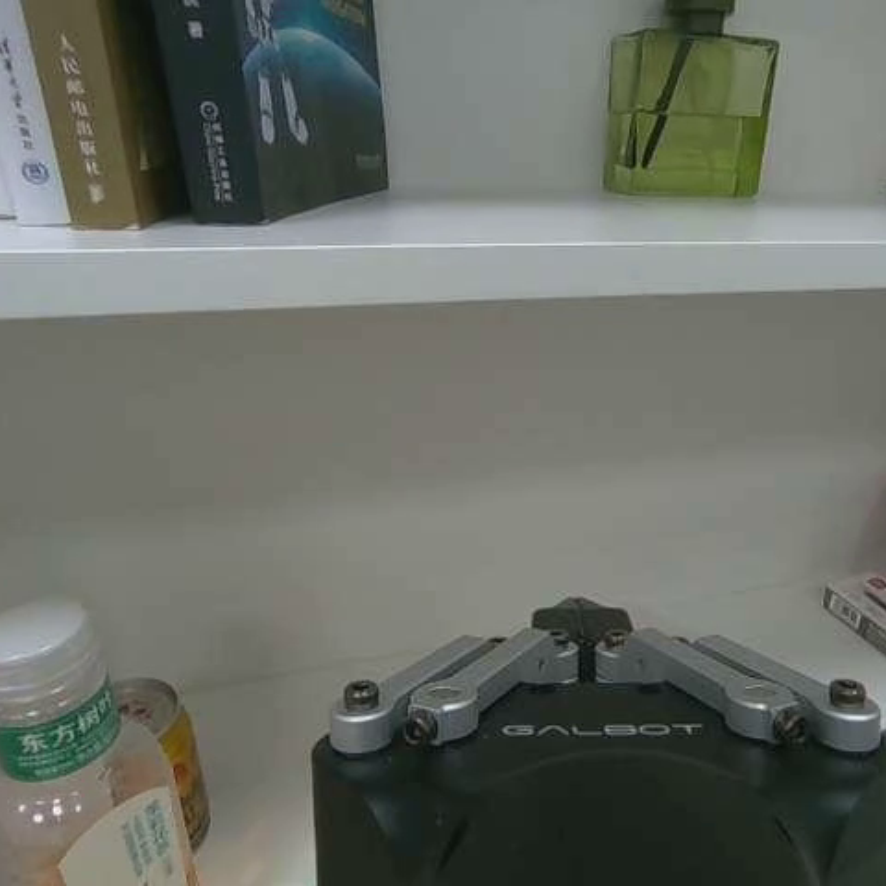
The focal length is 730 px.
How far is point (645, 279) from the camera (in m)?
0.24
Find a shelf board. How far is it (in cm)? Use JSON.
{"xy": [377, 250], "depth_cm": 21.2}
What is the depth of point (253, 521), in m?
0.46
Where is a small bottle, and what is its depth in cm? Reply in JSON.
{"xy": [689, 83], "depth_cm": 39.5}
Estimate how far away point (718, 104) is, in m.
0.40
